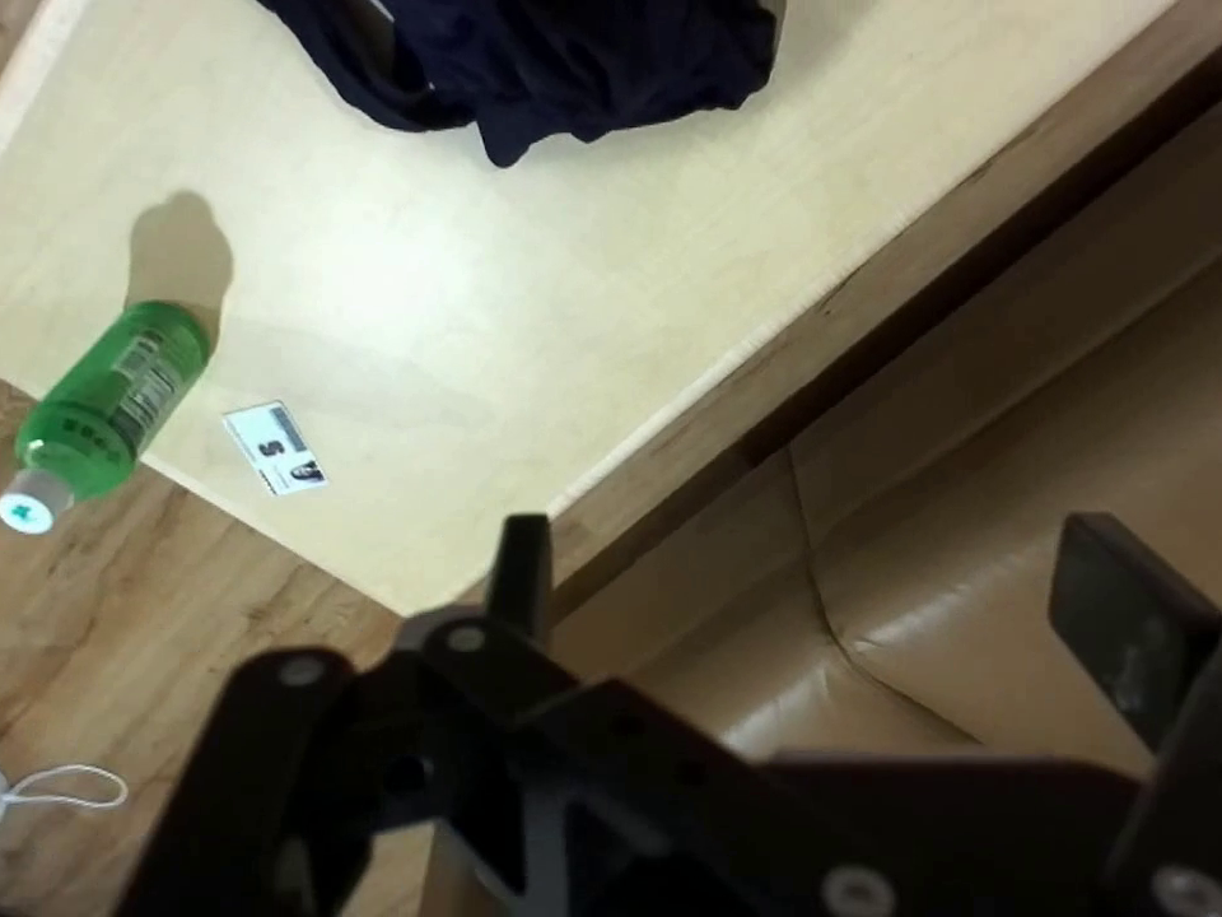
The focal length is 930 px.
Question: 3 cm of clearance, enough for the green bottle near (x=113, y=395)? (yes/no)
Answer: No.

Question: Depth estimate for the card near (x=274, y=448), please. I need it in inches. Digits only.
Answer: 30.6

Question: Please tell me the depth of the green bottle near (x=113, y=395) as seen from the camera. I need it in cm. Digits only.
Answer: 60.1

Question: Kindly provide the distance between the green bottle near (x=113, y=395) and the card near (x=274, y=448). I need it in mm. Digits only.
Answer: 183

